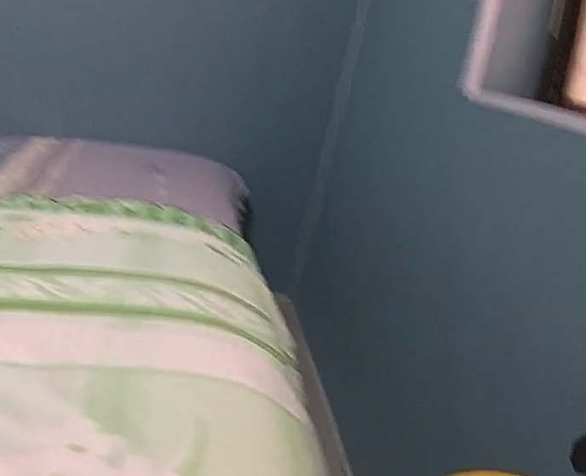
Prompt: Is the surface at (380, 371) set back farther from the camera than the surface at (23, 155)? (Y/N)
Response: N

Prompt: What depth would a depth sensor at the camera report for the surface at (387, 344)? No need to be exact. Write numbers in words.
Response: one hundred ten centimetres

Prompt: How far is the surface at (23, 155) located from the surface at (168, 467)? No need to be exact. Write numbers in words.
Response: one hundred twenty-nine centimetres

